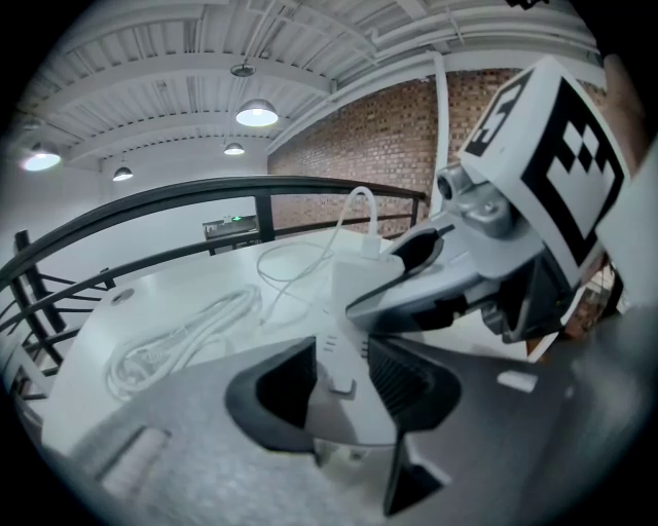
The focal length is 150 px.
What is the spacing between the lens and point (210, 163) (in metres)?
3.37

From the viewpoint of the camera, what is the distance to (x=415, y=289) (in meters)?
0.08

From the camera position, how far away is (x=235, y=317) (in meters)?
0.16

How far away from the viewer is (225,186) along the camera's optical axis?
0.45 metres

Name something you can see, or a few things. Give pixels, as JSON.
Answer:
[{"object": "power strip", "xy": [334, 368]}]

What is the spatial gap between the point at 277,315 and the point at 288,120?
4.64 m

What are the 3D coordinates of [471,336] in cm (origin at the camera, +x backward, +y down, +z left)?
(-13.6, 8.9, -16.1)

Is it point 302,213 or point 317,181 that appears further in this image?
point 302,213

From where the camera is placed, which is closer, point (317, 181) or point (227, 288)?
point (227, 288)

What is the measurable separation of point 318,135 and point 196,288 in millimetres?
3154

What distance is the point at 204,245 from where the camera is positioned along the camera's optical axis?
485 mm

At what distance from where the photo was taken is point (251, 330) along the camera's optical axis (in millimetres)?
152

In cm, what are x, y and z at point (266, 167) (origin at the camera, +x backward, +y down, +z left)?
(-449.9, -316.3, 227.7)

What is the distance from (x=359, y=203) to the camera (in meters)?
2.11

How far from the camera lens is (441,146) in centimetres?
101.7

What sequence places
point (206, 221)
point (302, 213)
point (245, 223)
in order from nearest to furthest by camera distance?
point (302, 213), point (206, 221), point (245, 223)

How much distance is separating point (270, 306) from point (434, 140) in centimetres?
191.7

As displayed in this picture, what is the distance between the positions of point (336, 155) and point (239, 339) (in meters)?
2.69
